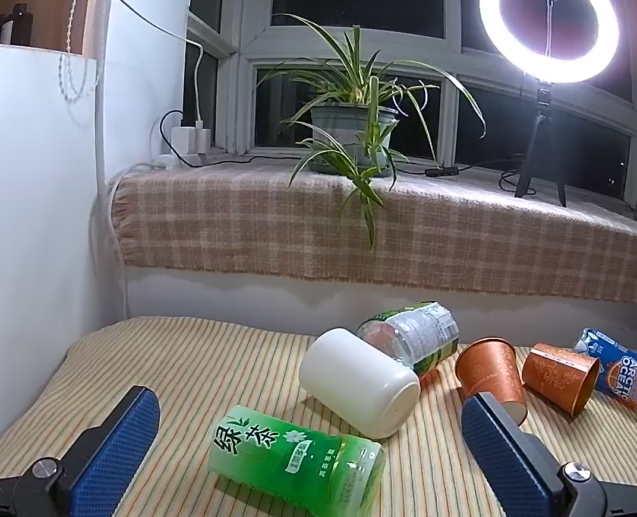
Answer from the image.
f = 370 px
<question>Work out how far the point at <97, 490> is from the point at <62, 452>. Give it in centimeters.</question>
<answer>Somewhere around 26.5 cm.</answer>
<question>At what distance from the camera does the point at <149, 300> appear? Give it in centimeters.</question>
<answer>I'd say 53.0 cm.</answer>
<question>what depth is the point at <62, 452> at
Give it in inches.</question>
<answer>Its depth is about 8.9 in.</answer>
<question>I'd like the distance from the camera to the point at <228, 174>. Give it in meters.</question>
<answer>I'd estimate 0.516 m.</answer>
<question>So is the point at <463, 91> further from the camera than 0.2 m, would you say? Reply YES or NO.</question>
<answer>YES</answer>
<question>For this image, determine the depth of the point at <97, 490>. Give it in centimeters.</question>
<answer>The camera is 5.9 cm from the point at <97, 490>.</answer>
